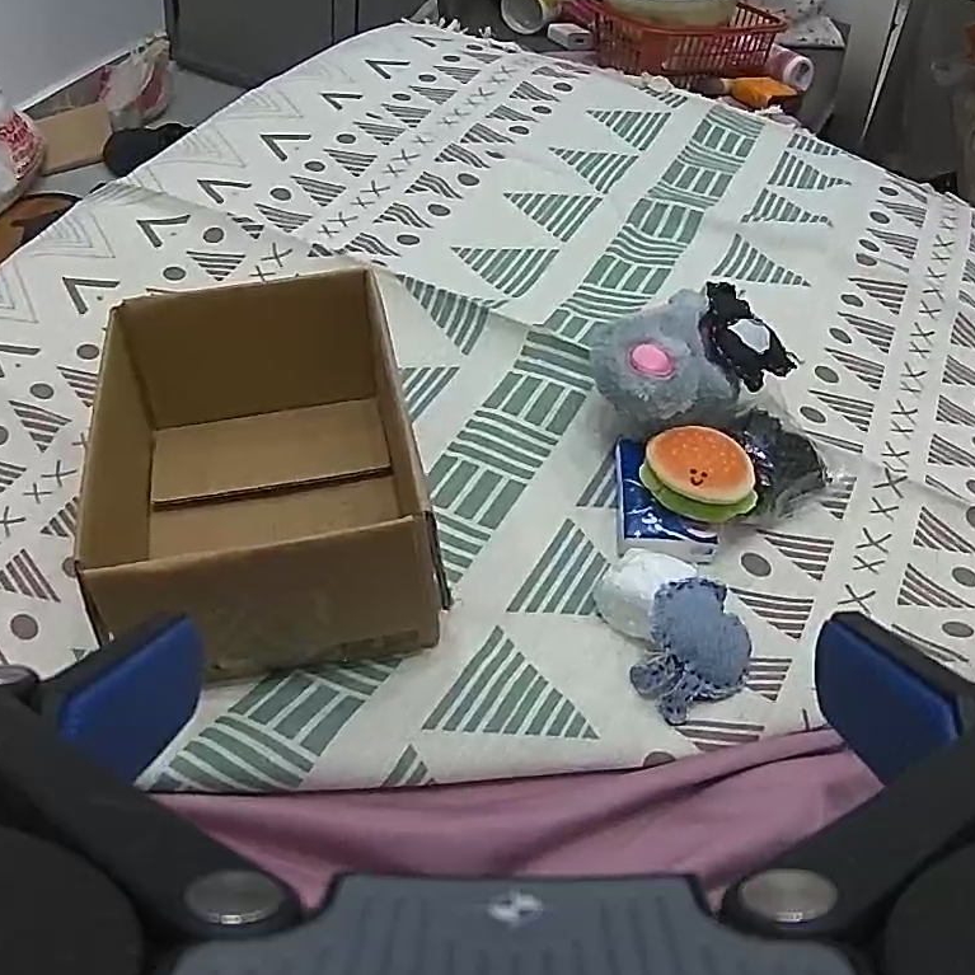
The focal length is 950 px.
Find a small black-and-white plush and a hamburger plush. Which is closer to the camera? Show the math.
Small black-and-white plush: at (740, 342), depth ≈ 52.8 cm
Hamburger plush: at (698, 473), depth ≈ 47.6 cm
Depths: 47.6 < 52.8
Closer to the camera: hamburger plush
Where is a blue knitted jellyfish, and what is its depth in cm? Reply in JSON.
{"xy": [695, 647], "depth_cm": 42.7}
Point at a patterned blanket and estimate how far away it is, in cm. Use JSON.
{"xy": [524, 183], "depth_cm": 75.6}
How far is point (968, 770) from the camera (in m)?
0.074
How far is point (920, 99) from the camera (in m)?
1.158
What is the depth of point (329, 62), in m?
0.888
